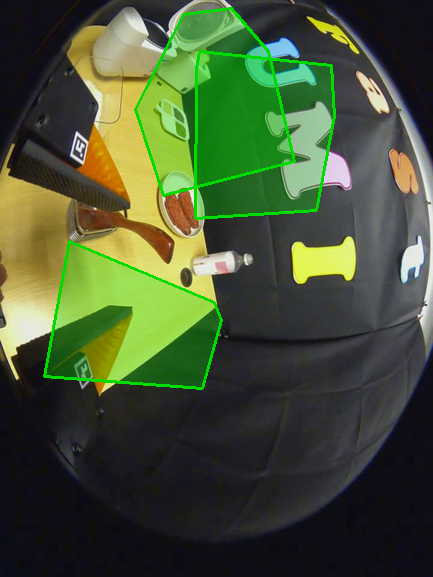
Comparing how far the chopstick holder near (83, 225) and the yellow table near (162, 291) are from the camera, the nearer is the chopstick holder.
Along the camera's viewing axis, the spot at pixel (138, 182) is 36.4 centimetres out.
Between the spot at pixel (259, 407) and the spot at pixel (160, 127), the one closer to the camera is the spot at pixel (160, 127).
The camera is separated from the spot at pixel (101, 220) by 20.8 centimetres.
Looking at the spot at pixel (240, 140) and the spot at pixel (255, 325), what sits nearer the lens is the spot at pixel (240, 140).
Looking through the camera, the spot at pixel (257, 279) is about 75.4 centimetres away.
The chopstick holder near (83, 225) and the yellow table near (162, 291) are 27.3 centimetres apart.
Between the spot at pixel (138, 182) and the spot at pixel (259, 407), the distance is 80.1 centimetres.
